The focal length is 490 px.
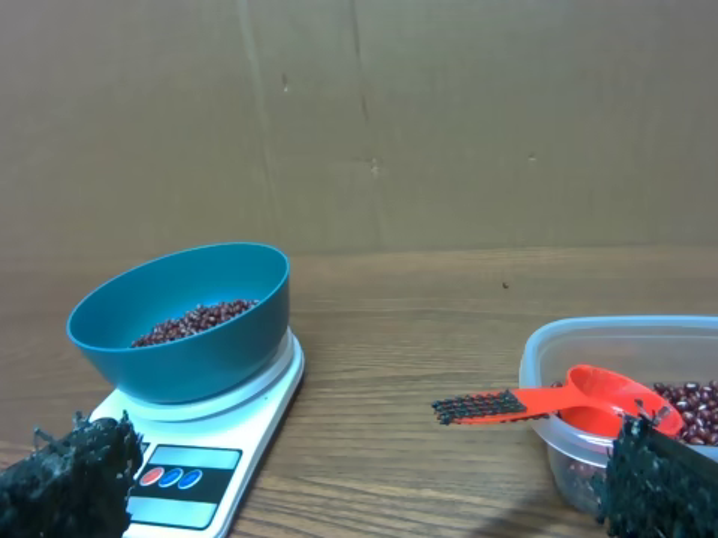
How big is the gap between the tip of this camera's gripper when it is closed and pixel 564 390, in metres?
0.203

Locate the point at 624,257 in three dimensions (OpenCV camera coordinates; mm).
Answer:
(305, -13, 541)

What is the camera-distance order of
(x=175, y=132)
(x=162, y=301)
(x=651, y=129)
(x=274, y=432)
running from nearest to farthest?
(x=274, y=432) < (x=162, y=301) < (x=651, y=129) < (x=175, y=132)

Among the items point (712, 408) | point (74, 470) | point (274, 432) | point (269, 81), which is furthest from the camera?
point (269, 81)

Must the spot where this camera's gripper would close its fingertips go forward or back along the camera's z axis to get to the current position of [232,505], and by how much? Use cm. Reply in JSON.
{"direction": "forward", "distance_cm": 20.4}

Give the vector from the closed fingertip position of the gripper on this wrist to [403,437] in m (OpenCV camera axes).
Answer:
(0.028, 0.086, 0.251)

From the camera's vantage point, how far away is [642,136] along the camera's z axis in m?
0.519

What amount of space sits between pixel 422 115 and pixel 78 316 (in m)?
0.413

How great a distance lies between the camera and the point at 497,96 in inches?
21.38

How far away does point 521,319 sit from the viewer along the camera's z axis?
0.457 metres

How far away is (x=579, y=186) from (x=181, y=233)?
0.558m

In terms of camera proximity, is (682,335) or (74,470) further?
(682,335)

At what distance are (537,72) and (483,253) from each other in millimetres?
217

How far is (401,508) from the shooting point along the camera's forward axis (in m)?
0.293

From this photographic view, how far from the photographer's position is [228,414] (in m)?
0.360

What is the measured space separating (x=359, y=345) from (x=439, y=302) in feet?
0.345

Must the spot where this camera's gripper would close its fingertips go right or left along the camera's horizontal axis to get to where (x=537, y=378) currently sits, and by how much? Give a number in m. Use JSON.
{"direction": "right", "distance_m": 0.099}

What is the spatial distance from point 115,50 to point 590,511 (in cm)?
72.3

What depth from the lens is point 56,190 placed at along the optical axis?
76.8 centimetres

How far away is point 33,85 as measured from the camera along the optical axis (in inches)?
27.54

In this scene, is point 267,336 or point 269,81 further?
point 269,81

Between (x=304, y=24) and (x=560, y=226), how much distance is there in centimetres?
38.9

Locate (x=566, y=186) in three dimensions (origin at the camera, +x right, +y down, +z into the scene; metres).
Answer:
(0.246, -0.098, 0.563)

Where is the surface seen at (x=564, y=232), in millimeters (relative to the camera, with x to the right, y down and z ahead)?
(254, -45, 586)

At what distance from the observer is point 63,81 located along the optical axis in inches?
26.96

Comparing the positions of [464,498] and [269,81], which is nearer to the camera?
[464,498]

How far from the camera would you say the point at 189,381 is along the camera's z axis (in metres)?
0.332
